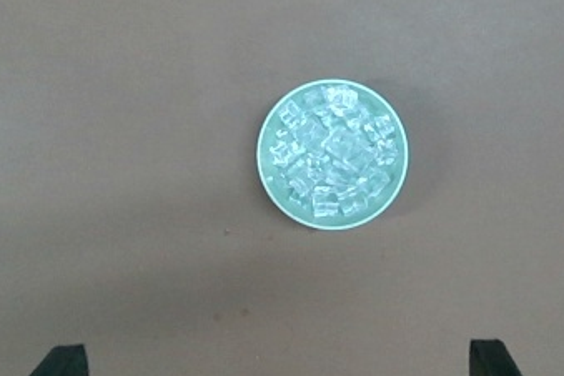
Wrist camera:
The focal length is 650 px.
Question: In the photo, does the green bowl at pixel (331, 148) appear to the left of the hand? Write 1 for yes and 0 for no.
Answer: 0

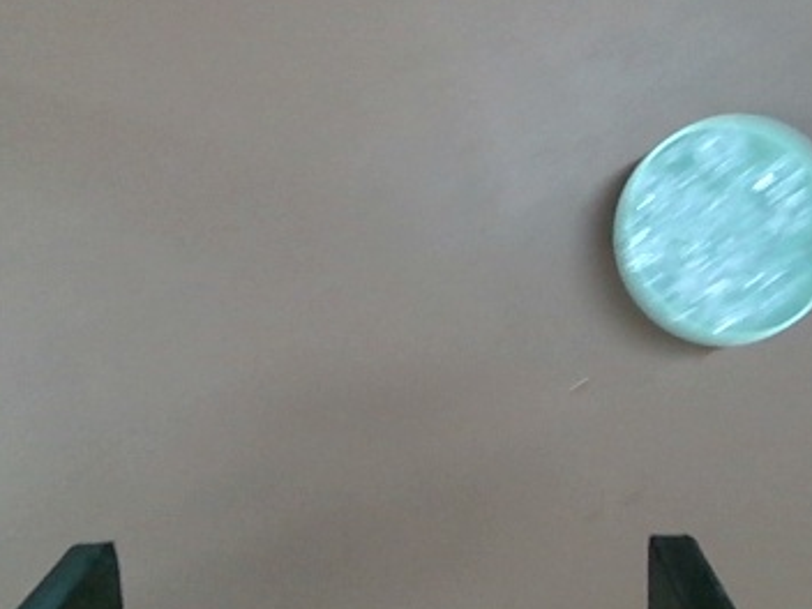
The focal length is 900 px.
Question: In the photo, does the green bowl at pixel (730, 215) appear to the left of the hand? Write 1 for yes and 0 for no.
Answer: 0

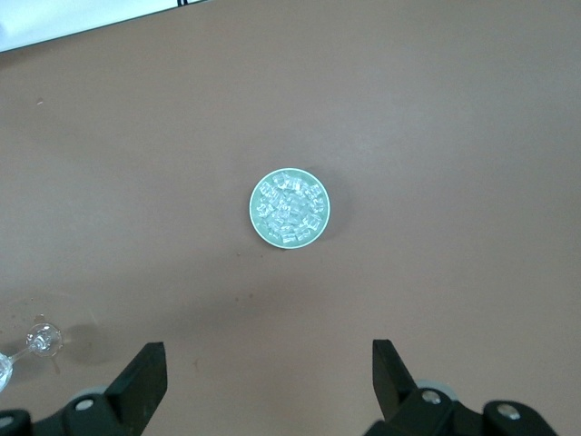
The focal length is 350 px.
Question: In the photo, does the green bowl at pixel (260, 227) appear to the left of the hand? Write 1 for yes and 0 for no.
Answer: 1

